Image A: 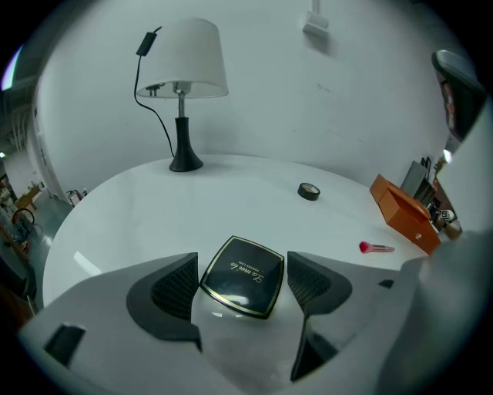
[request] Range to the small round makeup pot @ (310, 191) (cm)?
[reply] 24.3 centimetres
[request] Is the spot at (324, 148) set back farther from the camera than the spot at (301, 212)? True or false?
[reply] True
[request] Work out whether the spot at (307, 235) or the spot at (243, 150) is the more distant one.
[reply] The spot at (243, 150)
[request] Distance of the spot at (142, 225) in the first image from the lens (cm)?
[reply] 14.1 centimetres
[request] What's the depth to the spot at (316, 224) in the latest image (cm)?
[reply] 18.9 centimetres
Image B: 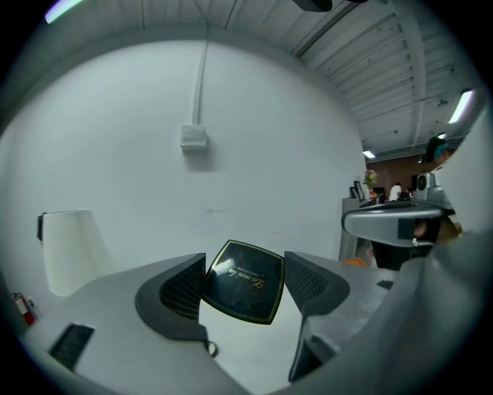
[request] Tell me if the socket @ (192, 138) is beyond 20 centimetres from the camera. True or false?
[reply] True
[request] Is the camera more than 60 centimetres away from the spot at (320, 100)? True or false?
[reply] True
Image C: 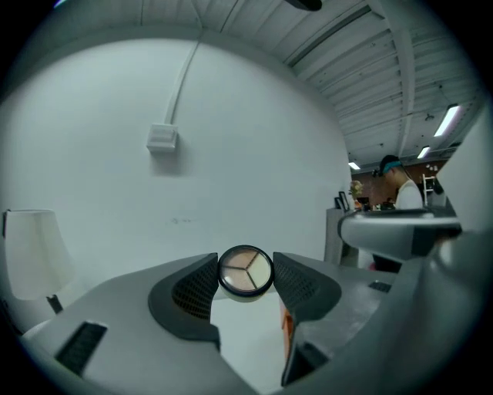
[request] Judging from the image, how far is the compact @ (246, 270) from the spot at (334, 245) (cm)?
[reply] 97.9 centimetres
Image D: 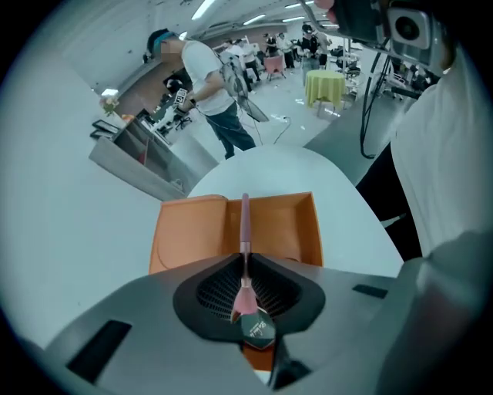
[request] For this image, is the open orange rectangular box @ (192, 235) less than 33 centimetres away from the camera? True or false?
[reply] True
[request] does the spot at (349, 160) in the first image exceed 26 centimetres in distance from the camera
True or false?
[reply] True
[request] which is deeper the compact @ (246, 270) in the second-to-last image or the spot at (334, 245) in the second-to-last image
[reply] The spot at (334, 245) in the second-to-last image
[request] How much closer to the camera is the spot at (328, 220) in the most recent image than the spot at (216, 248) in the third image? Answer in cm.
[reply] 22.3 centimetres
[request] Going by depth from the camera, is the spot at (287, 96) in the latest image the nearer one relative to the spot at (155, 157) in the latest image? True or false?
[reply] False
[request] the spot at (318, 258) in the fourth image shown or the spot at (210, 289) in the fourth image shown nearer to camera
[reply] The spot at (210, 289) in the fourth image shown
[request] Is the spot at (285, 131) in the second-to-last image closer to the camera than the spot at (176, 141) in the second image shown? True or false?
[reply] False
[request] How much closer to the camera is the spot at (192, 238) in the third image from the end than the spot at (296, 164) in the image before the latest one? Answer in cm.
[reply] 25.7 centimetres
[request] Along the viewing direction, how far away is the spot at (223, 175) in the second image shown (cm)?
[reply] 43.0 centimetres
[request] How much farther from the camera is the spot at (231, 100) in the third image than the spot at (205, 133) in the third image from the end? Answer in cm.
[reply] 9.3 centimetres
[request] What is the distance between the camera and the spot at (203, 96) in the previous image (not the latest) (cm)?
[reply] 39.0 centimetres
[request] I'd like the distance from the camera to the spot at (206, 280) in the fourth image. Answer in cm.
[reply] 6.0 centimetres
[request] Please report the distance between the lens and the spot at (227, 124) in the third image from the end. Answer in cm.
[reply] 43.5 centimetres
